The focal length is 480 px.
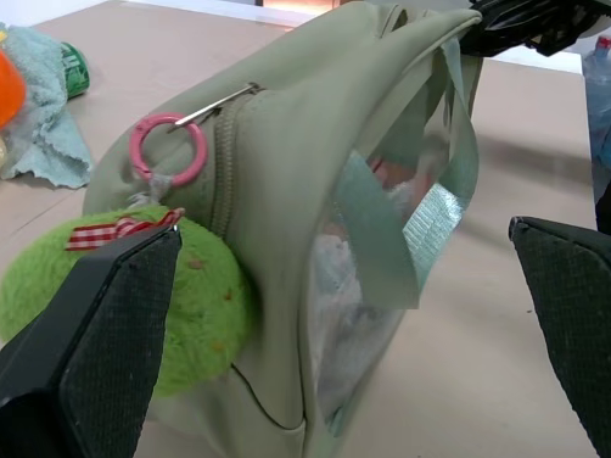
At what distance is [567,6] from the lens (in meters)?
0.279

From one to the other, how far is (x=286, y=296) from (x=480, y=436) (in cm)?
15.6

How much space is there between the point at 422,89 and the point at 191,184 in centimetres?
12.4

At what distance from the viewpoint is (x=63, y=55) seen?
1.519 ft

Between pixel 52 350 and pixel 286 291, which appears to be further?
pixel 286 291

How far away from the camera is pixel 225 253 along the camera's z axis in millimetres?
131

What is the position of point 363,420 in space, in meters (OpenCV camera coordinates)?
(0.028, 0.093, 0.235)

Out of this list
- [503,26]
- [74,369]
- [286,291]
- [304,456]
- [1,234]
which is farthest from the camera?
[1,234]

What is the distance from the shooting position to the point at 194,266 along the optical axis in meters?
0.122

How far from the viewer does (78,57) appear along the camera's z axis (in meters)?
0.472

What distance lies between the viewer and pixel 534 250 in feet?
0.309

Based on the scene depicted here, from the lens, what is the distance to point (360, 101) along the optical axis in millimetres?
150

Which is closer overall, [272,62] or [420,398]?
[272,62]

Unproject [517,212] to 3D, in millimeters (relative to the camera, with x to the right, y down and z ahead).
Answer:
(164, -13, 370)

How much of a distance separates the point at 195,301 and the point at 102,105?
0.439 metres

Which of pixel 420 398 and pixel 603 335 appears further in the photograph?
pixel 420 398

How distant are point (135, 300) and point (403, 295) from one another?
12.8 cm

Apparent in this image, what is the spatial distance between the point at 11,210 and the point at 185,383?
0.958ft

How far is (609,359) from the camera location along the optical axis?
0.072 meters

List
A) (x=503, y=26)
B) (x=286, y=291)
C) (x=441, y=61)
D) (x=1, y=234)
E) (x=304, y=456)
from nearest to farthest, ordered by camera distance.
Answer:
(x=286, y=291) < (x=304, y=456) < (x=441, y=61) < (x=503, y=26) < (x=1, y=234)

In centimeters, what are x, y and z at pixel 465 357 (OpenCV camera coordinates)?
(8.7, 7.0, 26.4)

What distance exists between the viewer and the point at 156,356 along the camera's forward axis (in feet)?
0.289

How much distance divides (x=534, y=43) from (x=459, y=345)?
194 mm
